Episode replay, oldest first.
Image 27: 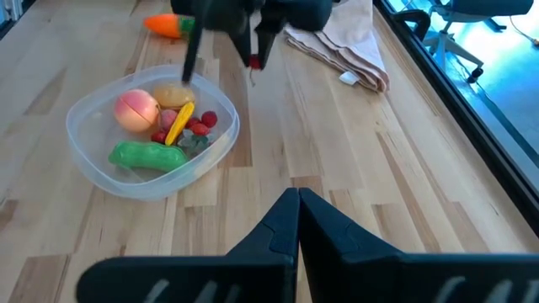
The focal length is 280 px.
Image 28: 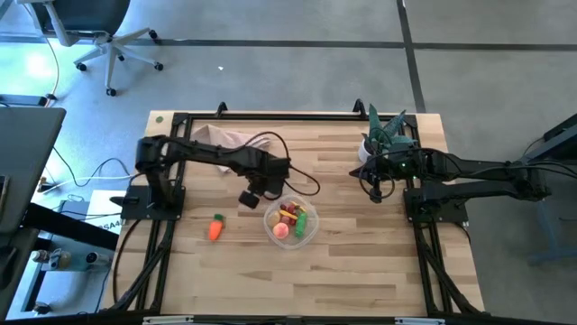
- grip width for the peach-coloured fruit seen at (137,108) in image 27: 5.0 cm
